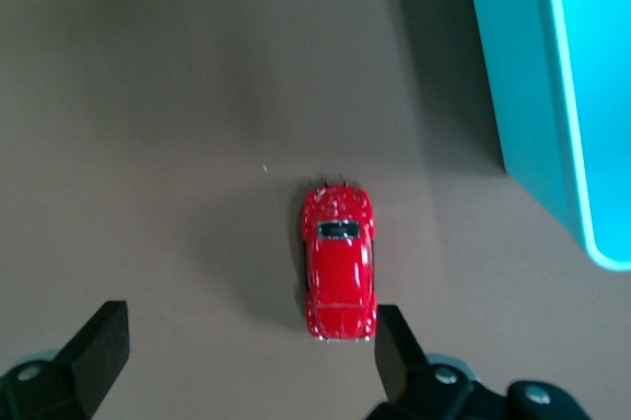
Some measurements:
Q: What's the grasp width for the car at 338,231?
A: 41 mm
